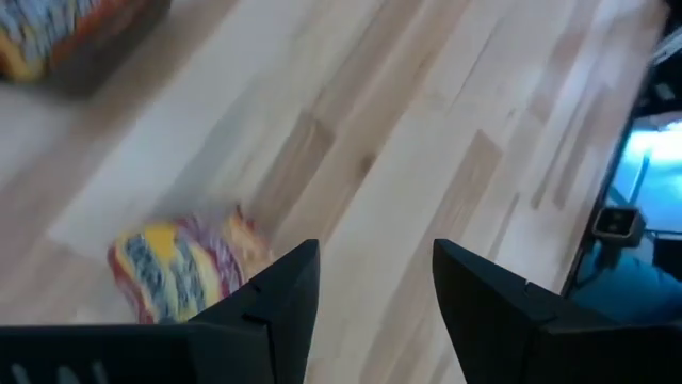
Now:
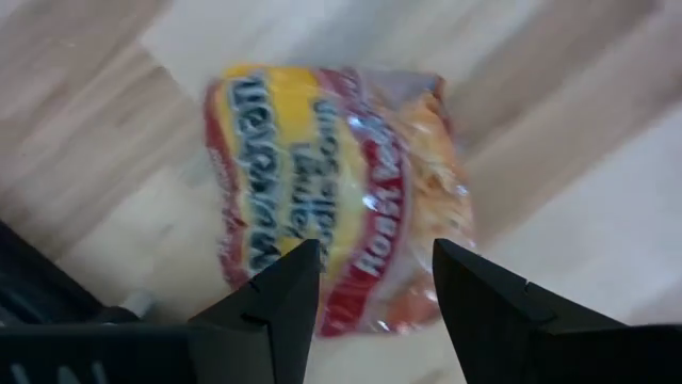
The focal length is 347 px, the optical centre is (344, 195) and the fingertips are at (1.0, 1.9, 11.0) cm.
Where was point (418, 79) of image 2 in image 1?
[226, 207]
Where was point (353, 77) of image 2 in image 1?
[191, 218]
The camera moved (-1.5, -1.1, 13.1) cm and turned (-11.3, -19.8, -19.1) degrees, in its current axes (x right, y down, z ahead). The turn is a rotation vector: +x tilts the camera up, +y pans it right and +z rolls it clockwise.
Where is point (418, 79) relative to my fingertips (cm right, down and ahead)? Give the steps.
In image 1: (226, 207)
Lens distortion: small
With the camera's turn undone = (226, 207) rotated by (11.3, 19.8, 19.1) degrees = (361, 121)
Shift in x = 361 - 418 = -57 px
Pixels from centre = 361 - 344 = 17 px
Depth = (focal length * move right - pixels from centre * move ahead) / shift = (347 * (-1.5) - 17 * 13.1) / (-57) = (-520.5 - 222.7) / (-57) = -743.2 / (-57) = 13.0 cm
Right of the camera = (x - centre x) * depth / focal length = (418 - 344) * 13.0 / 347 = 2.8 cm
Down from the camera = (y - centre y) * depth / focal length = (79 - 195) * 13.0 / 347 = -4.3 cm
From the fingertips = (right, down, depth) - fingertips = (2.8, -4.3, 13.0) - (1.0, 1.9, 11.0) = (1.8, -6.2, 2.0) cm
Between the fingers? no
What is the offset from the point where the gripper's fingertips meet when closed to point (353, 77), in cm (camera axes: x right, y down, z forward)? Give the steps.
In image 1: (191, 218)
Lens distortion: small
With the camera's turn undone = (191, 218) rotated by (11.3, 19.8, 19.1) degrees = (329, 122)
Shift in y = 122 - 77 = 45 px
Pixels from centre = 122 - 195 = -73 px
Depth = (focal length * move down - pixels from centre * move ahead) / shift = (347 * (-1.1) - (-73) * 13.1) / 45 = (-381.7 - (-956.3)) / 45 = 574.6 / 45 = 12.8 cm
Right of the camera = (x - centre x) * depth / focal length = (353 - 344) * 12.8 / 347 = 0.3 cm
Down from the camera = (y - centre y) * depth / focal length = (77 - 195) * 12.8 / 347 = -4.4 cm
From the fingertips = (right, down, depth) - fingertips = (0.3, -4.4, 12.8) - (1.0, 1.9, 11.0) = (-0.7, -6.3, 1.8) cm
Between the fingers? no
